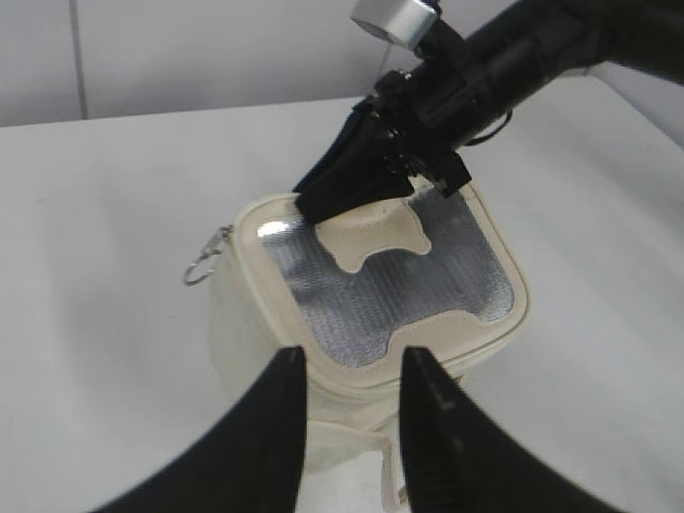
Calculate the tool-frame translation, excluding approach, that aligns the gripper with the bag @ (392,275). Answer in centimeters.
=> right 2.4, then down 4.5
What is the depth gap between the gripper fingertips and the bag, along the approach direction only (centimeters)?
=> 16.2
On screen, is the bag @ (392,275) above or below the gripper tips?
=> above
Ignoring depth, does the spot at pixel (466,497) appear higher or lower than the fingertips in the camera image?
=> lower
